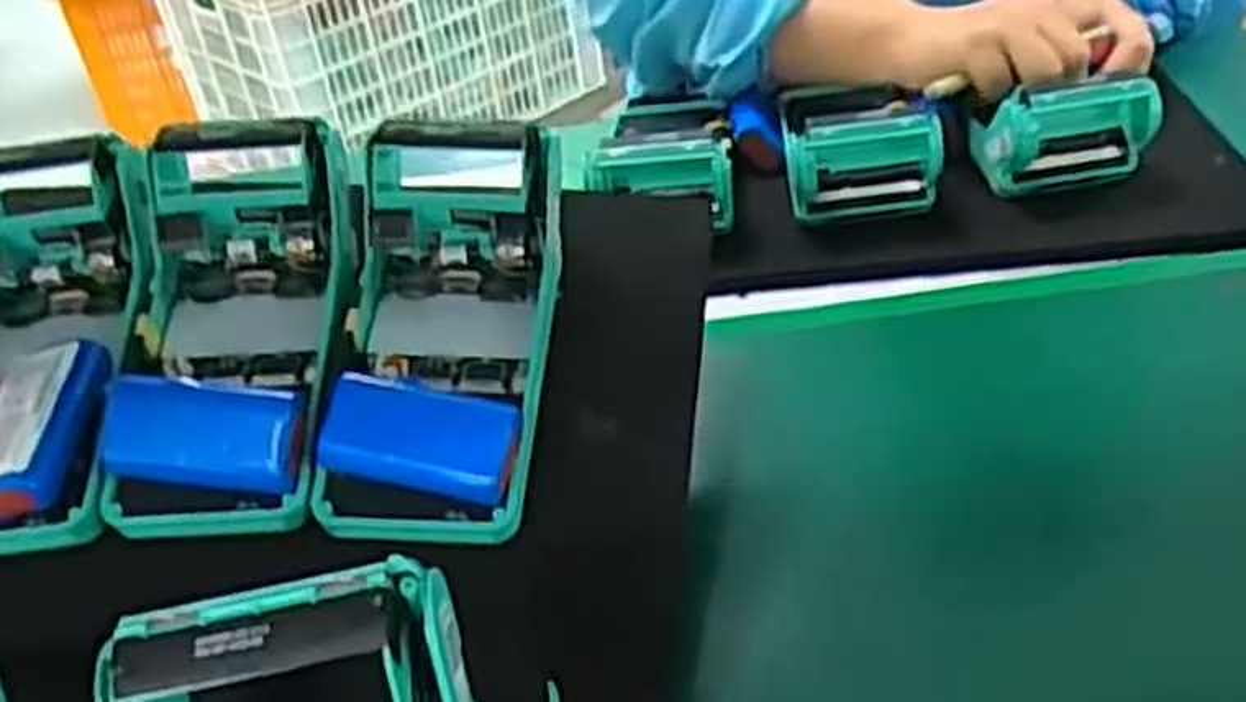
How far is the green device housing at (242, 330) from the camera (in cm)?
47.4
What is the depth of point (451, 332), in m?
0.435
